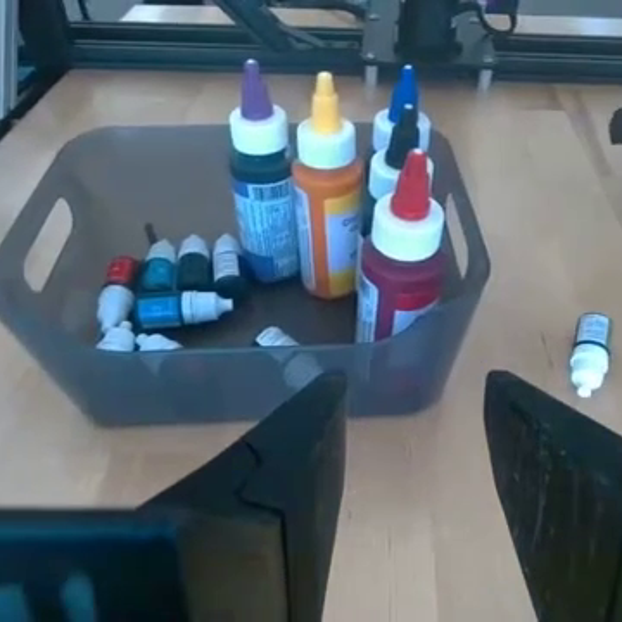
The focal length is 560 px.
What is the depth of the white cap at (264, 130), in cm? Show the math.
True span ≈ 2.7 cm
Endpoints: (231, 132), (288, 129)
Span in pixels = sqrt((288 - 231)^2 + (132 - 129)^2) = 57 px
Distance from the camera = focal length * true span / span in pixels = 560 * 2.7 / 57 = 26.5 cm
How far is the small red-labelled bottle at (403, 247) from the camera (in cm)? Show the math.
True span ≈ 2.7 cm
Endpoints: (370, 243), (440, 252)
Span in pixels = sqrt((440 - 370)^2 + (252 - 243)^2) = 71 px
Distance from the camera = focal length * true span / span in pixels = 560 * 2.7 / 71 = 21.3 cm
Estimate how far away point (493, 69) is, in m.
0.519
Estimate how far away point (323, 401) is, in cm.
8.8
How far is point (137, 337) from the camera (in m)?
0.274
